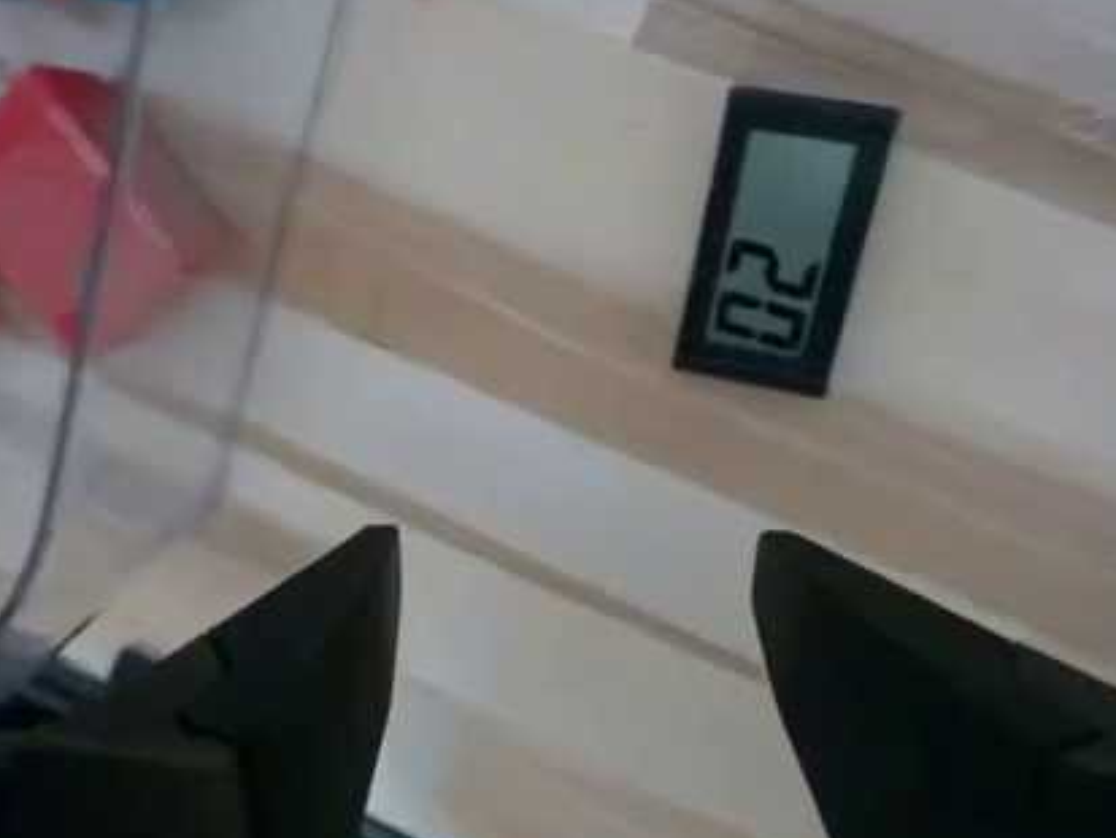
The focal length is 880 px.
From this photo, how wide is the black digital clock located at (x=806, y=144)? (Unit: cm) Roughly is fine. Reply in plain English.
The true width of the black digital clock located at (x=806, y=144) is 4 cm.

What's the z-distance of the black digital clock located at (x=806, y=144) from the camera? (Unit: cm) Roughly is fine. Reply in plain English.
Along the camera's viewing axis, the black digital clock located at (x=806, y=144) is 19 cm out.

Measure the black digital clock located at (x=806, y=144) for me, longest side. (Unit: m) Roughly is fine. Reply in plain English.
The longest visible dimension of the black digital clock located at (x=806, y=144) is 0.06 m.

